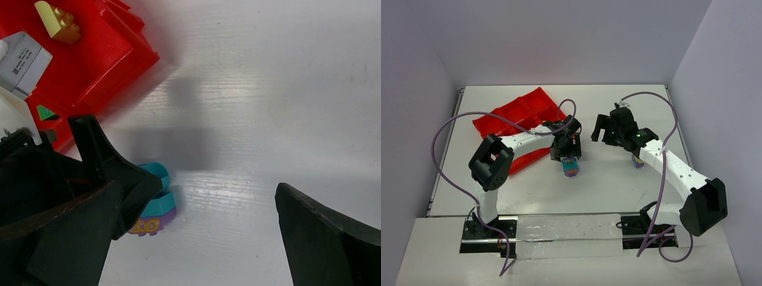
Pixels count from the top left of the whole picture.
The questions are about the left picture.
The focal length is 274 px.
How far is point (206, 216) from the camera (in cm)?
31.7
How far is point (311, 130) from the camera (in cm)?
26.4
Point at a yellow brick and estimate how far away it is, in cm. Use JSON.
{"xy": [57, 23], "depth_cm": 30.9}
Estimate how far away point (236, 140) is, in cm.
29.2
